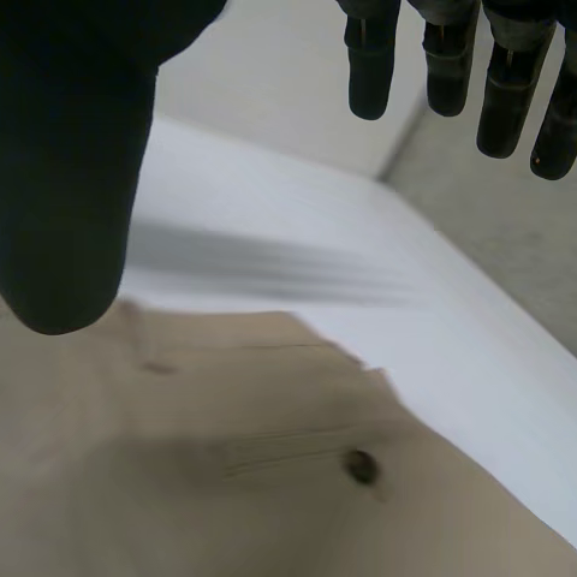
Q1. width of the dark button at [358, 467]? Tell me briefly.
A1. Best guess: 1.0 inches.

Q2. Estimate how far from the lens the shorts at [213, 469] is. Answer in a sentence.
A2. That's 9.7 inches.

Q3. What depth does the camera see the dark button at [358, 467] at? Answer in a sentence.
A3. That's 11.7 inches.

